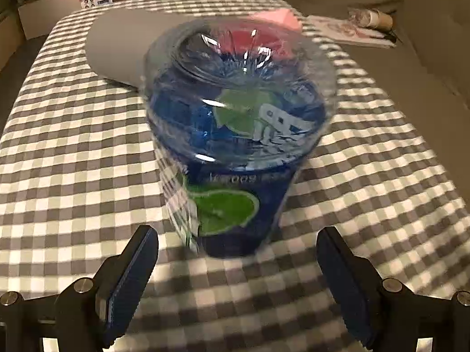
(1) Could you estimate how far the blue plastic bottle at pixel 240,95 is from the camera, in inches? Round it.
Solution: 3 in
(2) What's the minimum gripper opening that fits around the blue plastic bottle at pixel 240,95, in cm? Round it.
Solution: 5 cm
